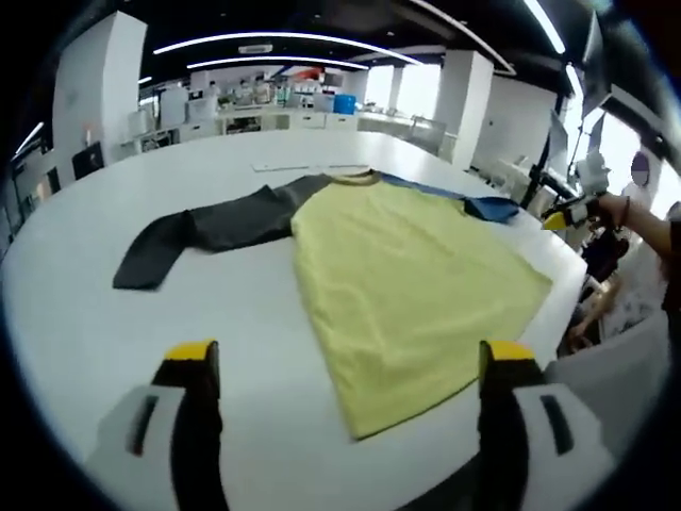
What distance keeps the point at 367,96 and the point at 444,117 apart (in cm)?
329.5

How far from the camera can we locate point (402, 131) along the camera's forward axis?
9.755 ft

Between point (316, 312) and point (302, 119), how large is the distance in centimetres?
241.8

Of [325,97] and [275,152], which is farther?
[325,97]

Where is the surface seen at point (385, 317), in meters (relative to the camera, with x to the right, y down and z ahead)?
(0.035, 0.064, 0.200)

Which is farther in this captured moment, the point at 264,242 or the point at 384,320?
the point at 264,242

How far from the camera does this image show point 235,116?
1832mm

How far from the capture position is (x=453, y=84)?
3.268 m

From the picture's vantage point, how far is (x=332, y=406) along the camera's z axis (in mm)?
132

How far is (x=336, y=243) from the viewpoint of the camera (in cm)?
27.9

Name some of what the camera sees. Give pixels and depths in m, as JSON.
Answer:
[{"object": "dark grey sleeve", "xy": [202, 232], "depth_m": 0.251}, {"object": "shirt", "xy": [410, 282], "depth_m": 0.241}]

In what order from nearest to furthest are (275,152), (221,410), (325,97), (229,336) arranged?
(221,410) < (229,336) < (275,152) < (325,97)

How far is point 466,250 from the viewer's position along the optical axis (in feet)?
1.011

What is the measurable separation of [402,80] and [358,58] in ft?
5.769

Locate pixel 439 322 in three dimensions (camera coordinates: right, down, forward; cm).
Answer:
(9.1, 7.2, 20.1)

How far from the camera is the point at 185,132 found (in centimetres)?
153.5

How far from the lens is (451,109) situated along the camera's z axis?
11.685 ft

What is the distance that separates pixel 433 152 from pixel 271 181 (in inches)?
105.25
